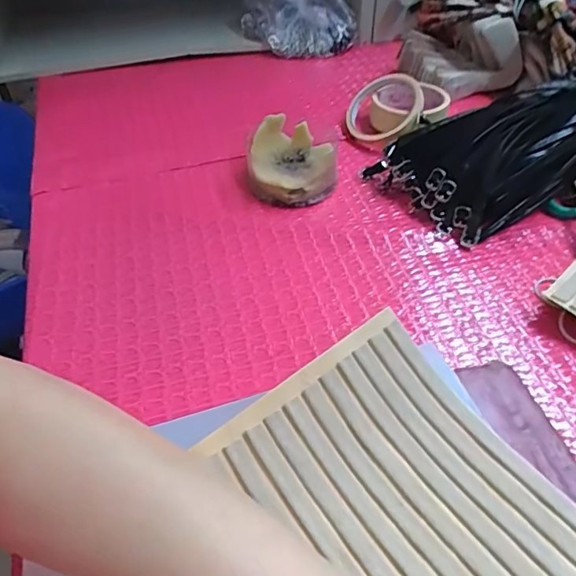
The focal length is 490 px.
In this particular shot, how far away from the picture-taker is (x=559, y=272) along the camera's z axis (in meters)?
0.432

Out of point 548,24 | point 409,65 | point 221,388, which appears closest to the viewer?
point 221,388

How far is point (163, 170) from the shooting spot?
1.799ft

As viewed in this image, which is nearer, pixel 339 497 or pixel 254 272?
pixel 339 497

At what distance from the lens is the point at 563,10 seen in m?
0.564

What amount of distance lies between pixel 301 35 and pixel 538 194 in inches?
17.71

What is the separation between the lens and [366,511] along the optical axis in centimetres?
25.5

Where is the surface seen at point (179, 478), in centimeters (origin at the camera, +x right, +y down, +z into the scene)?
(-4.4, 7.8, 20.1)

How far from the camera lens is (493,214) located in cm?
45.1

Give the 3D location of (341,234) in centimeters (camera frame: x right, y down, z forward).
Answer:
(5.0, -5.1, 46.8)

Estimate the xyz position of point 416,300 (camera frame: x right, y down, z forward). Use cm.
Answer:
(10.8, 1.0, 41.2)

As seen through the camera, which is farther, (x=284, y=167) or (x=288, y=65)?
(x=288, y=65)

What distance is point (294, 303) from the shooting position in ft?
1.355

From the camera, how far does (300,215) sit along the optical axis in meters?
0.490

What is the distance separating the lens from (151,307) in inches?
16.30

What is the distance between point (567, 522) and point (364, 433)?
11.0 centimetres

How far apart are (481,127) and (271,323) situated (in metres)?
0.277

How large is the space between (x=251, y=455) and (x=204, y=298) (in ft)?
0.595

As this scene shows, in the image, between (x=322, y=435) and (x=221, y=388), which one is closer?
(x=322, y=435)

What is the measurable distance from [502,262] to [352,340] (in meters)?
0.221

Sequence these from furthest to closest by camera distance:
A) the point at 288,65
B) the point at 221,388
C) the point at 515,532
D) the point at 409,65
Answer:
the point at 288,65 → the point at 409,65 → the point at 221,388 → the point at 515,532

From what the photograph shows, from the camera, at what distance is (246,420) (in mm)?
268

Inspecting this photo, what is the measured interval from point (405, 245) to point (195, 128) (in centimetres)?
55.7
